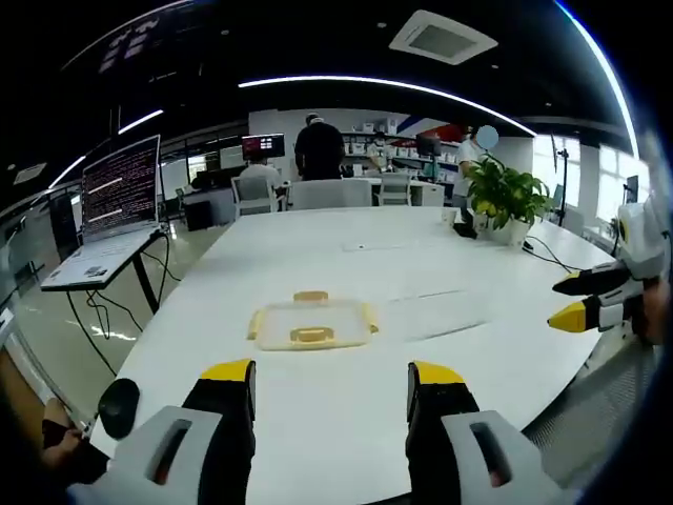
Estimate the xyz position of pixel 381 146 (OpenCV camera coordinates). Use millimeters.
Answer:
(1156, -2703, 4723)

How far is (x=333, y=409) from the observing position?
0.21m

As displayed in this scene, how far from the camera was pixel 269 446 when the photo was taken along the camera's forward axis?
0.16 m

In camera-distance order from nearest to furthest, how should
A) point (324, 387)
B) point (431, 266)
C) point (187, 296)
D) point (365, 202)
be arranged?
point (324, 387) < point (187, 296) < point (431, 266) < point (365, 202)

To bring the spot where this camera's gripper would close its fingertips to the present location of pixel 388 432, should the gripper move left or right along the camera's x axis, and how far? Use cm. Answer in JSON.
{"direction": "right", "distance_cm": 6.1}

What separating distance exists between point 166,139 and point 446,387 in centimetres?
623.5

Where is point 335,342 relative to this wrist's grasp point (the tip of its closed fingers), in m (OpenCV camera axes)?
(0.007, 0.067, 0.181)

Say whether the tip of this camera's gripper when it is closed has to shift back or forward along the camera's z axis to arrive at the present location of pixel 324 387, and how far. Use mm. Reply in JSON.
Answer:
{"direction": "forward", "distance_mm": 116}

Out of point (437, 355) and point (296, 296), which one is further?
point (296, 296)

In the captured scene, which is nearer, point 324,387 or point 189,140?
point 324,387

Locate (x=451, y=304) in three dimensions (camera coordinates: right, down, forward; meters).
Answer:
(0.228, 0.085, 0.378)

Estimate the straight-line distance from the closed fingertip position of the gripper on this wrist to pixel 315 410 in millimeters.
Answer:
147

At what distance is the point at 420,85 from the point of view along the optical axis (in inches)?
129.01

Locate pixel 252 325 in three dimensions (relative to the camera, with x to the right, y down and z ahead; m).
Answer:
(-0.132, 0.108, 0.343)

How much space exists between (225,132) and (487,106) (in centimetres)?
635.8

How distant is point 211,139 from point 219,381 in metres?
5.76

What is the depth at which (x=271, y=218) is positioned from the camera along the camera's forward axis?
1.06m

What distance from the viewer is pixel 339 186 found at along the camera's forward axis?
4.042 ft

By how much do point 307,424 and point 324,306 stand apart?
0.730 ft

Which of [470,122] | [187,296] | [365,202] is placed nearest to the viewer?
[187,296]

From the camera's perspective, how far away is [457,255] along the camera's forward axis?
0.59m

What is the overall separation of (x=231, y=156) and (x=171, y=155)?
1636mm

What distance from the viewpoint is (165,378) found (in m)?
0.22

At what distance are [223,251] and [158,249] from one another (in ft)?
11.62

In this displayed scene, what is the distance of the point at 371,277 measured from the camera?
490mm

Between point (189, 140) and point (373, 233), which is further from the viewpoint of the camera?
point (189, 140)

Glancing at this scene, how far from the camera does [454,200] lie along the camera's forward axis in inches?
60.20
